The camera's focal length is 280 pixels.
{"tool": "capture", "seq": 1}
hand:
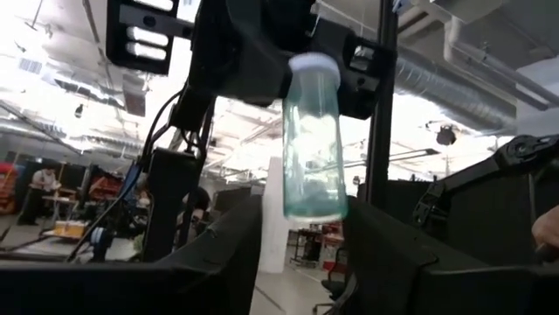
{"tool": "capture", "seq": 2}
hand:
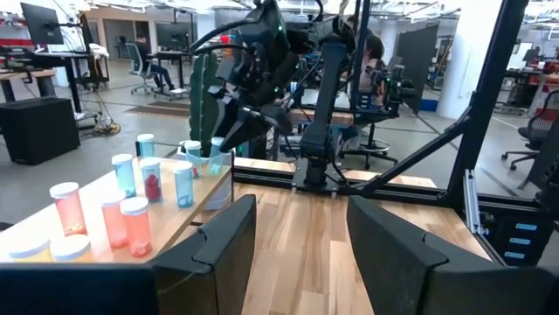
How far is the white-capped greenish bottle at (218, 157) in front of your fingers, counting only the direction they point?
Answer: 380 mm
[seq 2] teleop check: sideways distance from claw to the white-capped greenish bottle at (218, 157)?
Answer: 123 mm left
